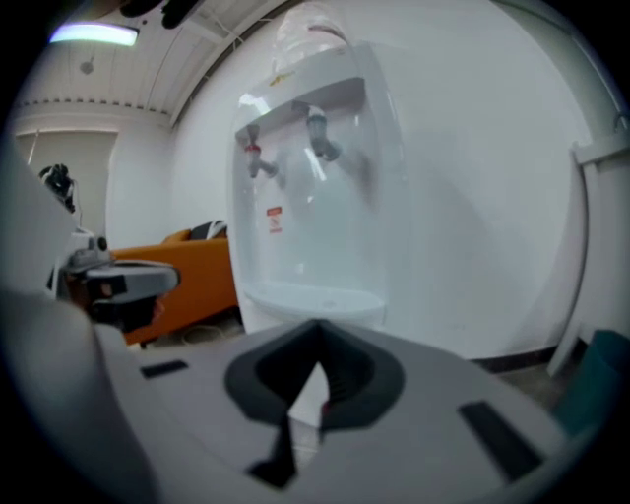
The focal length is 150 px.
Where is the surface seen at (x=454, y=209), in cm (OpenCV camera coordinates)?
(34.4, -10.0, 29.1)

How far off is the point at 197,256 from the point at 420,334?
3.146ft

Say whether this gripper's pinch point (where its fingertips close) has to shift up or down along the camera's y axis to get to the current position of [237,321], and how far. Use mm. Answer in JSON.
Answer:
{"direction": "down", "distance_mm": 418}

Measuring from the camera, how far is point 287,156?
8.52 inches

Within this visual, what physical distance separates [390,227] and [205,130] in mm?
1737

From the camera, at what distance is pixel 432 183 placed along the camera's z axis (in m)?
0.309

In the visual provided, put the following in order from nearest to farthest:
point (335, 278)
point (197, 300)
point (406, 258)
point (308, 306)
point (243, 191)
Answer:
1. point (406, 258)
2. point (308, 306)
3. point (335, 278)
4. point (243, 191)
5. point (197, 300)

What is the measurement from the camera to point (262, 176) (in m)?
0.243

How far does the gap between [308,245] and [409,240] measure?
0.443 ft

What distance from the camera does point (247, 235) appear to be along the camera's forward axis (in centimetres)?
26.2

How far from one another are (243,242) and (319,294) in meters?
0.167

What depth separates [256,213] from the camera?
0.846ft

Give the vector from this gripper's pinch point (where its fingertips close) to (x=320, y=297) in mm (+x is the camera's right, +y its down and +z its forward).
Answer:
(10, 14, 90)

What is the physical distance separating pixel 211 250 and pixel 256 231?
606 millimetres

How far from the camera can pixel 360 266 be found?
0.191 meters

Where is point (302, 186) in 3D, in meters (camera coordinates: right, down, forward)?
(-0.023, -0.094, 0.214)

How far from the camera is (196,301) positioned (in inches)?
23.60

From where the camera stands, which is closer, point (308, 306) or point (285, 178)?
point (308, 306)

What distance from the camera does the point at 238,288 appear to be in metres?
0.265

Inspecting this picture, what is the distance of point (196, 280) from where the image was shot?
23.85 inches

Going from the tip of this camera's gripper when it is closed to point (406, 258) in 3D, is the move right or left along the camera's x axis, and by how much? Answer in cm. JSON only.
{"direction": "right", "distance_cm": 10.1}

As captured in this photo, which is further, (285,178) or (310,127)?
(285,178)

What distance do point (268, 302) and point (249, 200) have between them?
18.6 cm

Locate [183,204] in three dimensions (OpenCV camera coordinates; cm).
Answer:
(-148.8, -49.4, 127.8)

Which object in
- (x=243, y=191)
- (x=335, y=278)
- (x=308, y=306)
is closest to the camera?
(x=308, y=306)

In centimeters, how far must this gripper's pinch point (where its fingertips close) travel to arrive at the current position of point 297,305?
7.9

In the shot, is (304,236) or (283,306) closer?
(283,306)
